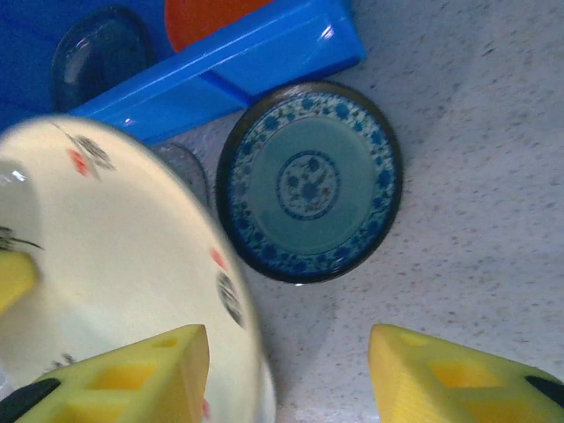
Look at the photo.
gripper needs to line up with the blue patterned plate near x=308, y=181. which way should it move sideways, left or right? Right
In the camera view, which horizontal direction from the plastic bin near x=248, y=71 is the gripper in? Right
